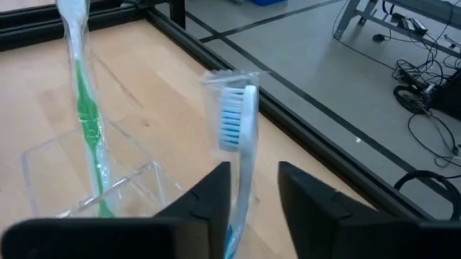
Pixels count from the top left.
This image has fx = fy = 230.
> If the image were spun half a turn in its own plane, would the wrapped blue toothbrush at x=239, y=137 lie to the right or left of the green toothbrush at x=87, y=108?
left
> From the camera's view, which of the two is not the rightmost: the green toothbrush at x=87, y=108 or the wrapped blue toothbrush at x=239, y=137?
the green toothbrush
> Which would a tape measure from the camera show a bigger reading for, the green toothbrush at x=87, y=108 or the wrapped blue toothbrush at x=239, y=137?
the green toothbrush
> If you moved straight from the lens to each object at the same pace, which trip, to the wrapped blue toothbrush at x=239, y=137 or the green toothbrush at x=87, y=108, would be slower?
the green toothbrush
